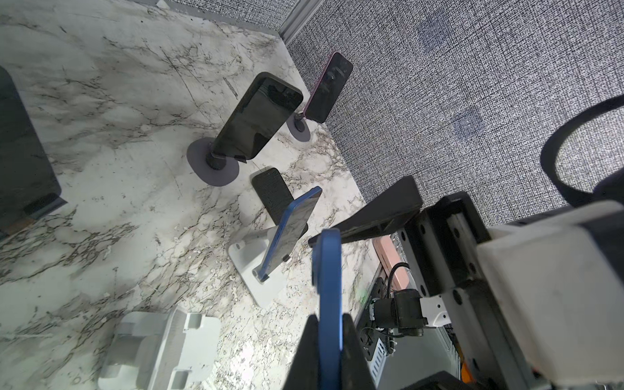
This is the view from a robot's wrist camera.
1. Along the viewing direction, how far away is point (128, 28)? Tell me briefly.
I'd estimate 37.4 centimetres.
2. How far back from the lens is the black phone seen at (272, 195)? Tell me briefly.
Roughly 45.2 centimetres.
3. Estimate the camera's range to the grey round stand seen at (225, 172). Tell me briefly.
I'd estimate 40.6 centimetres.
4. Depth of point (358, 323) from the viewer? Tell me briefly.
It's 51.9 centimetres away.
